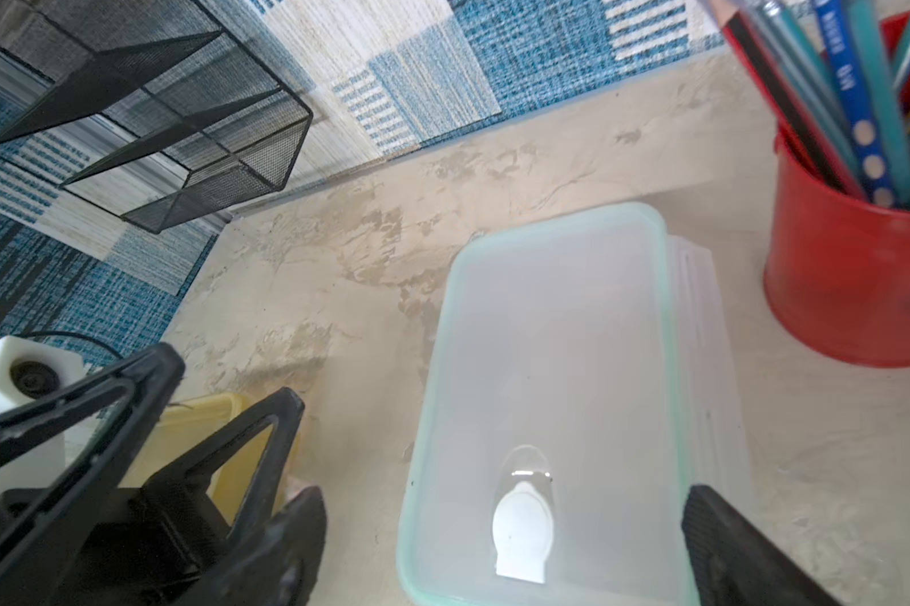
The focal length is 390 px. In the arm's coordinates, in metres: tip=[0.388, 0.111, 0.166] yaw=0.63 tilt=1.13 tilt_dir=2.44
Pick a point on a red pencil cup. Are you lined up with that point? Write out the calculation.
Red pencil cup: at (886, 287)
Where the gripper would land if it went straight down: (635, 553)
Error right in the image ≈ 0.123 m
Error up in the image ≈ 0.074 m
Image right, in the arm's axes = (cos(yaw), sin(yaw)) = (cos(0.63), sin(0.63)) = (0.808, 0.589)
Image up, in the arm's axes = (-sin(yaw), cos(yaw)) = (-0.589, 0.808)
Move = error right × image right + error up × image up = 0.123 × (0.808, 0.589) + 0.074 × (-0.589, 0.808) = (0.056, 0.132) m
Goal = tip + move = (0.388, 0.111) + (0.056, 0.132) = (0.444, 0.243) m
Distance to move = √(0.056² + 0.132²) = 0.143 m
Lined up (within 0.02 m)? 0.143 ≥ 0.02, so no
